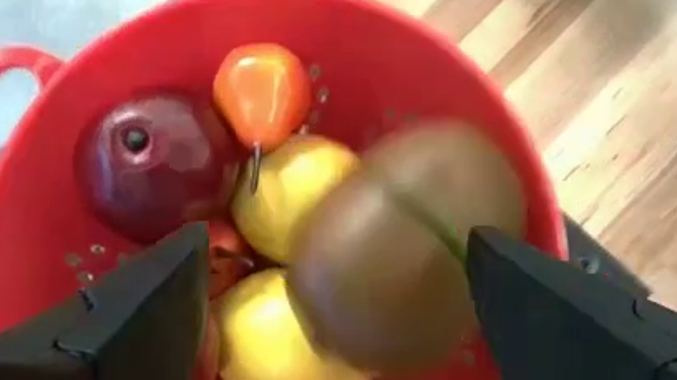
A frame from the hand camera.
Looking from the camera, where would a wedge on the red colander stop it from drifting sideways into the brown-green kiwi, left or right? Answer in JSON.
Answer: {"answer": "right"}
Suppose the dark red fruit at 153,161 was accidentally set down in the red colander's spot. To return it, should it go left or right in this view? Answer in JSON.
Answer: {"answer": "right"}
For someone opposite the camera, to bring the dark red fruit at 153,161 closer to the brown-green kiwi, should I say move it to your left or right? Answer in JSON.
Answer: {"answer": "left"}
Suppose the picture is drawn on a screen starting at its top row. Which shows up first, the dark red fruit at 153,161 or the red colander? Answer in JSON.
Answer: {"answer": "the dark red fruit"}
